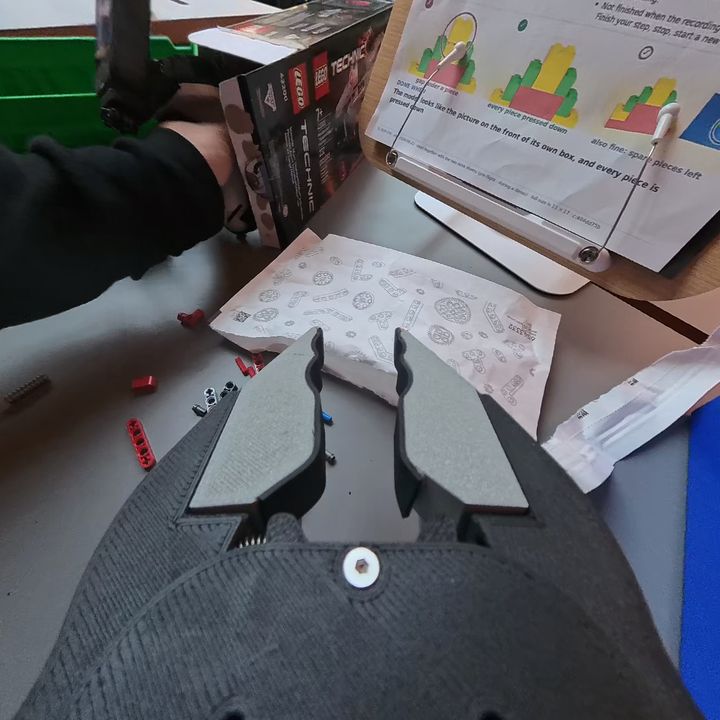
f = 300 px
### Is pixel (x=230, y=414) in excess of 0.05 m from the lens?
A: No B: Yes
B

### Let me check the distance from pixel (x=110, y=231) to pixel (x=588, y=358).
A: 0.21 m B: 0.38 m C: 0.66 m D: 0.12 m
B

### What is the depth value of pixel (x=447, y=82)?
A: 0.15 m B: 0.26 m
B

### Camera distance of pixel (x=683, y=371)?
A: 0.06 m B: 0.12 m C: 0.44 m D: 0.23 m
D

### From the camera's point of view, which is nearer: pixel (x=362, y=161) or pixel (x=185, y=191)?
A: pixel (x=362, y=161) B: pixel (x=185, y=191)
B

